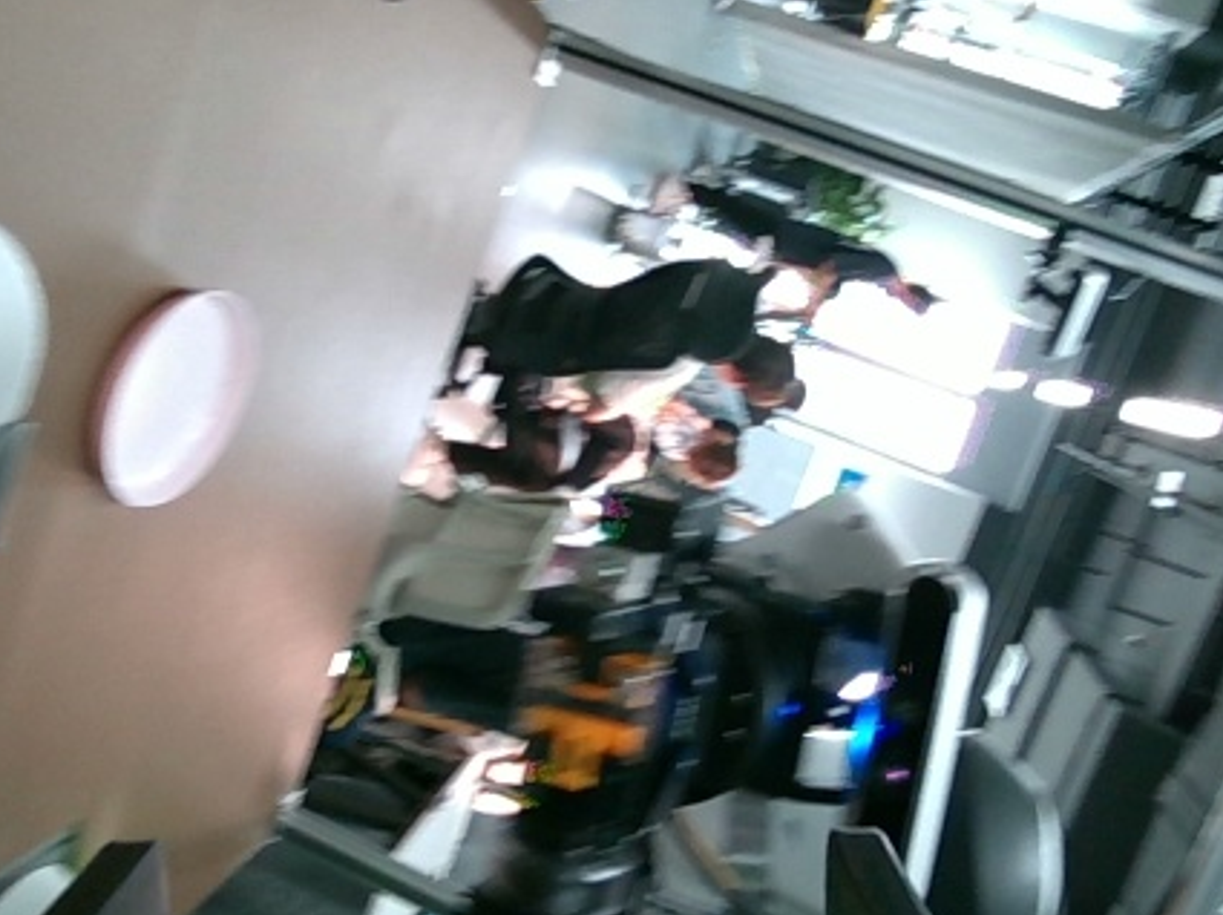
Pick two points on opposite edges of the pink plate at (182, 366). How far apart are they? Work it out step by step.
Real size ≈ 18.2 cm
Opposite edges: (121, 498), (224, 292)
Size in the image = √((224 − 121)² + (498 − 292)²) = 230 px
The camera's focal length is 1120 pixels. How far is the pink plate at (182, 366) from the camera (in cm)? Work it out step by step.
Distance from the camera = focal length × real size ÷ size in the image = 1120 × 18.2 ÷ 230 = 88.6 cm
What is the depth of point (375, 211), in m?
1.155
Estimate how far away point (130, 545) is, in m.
0.940
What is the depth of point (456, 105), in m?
1.260
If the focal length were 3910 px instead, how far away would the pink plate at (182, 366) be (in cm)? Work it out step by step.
Distance from the camera = focal length × real size ÷ size in the image = 3910 × 18.2 ÷ 230 = 309.4 cm
